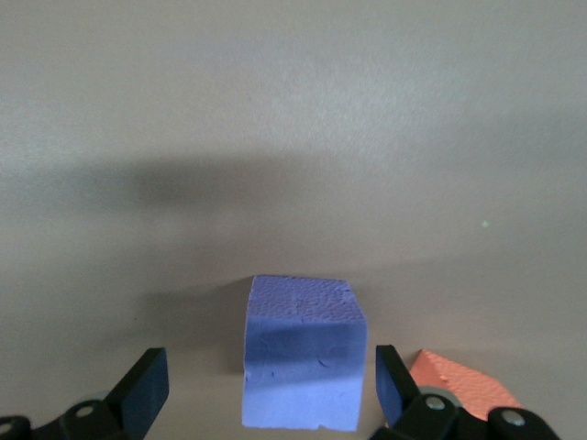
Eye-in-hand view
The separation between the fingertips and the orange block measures 138 millimeters.
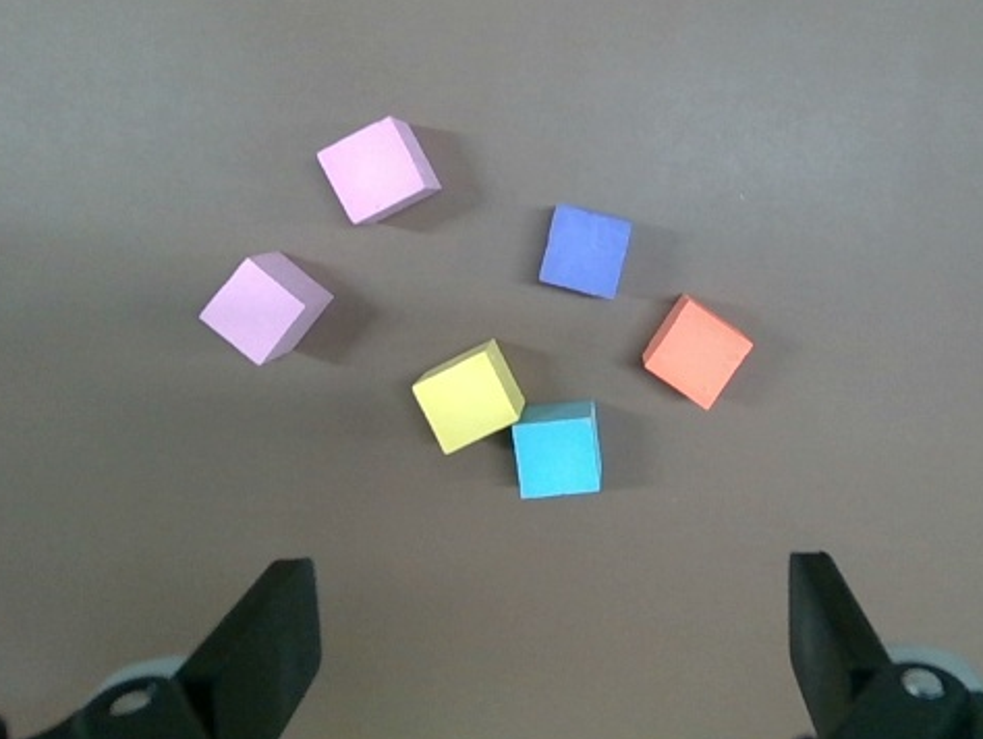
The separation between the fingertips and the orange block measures 448 millimeters.
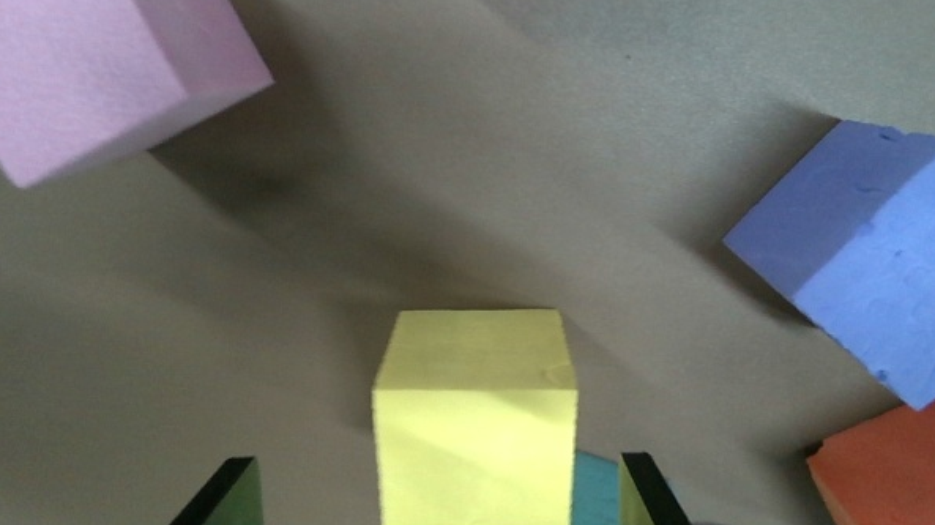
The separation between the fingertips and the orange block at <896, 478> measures 176 millimeters.
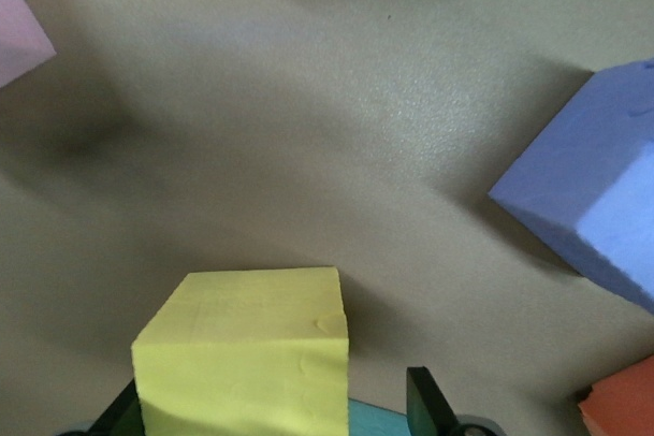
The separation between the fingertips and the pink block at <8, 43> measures 164 millimeters.
